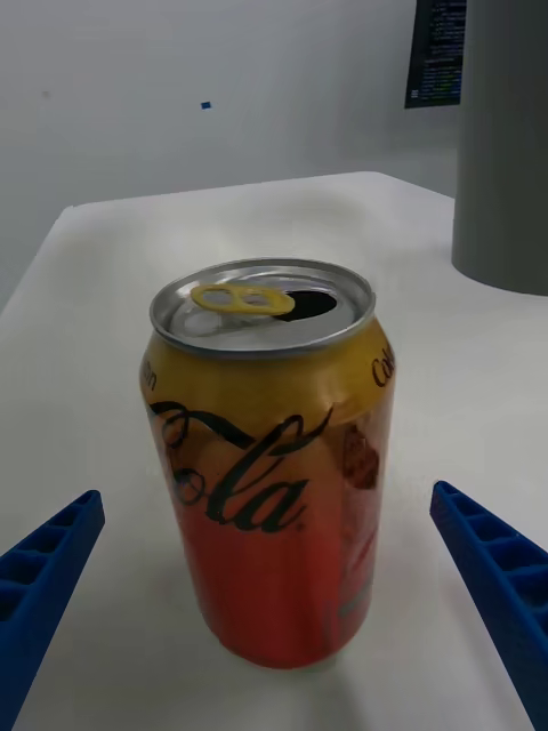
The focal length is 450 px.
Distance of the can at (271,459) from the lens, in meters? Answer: about 0.094 m
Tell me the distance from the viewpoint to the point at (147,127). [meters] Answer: about 1.323 m
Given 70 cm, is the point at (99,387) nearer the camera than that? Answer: yes
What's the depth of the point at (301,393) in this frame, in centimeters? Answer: about 9.1 cm
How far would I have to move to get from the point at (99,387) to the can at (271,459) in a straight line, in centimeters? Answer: about 23.2 cm
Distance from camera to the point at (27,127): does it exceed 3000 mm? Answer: no
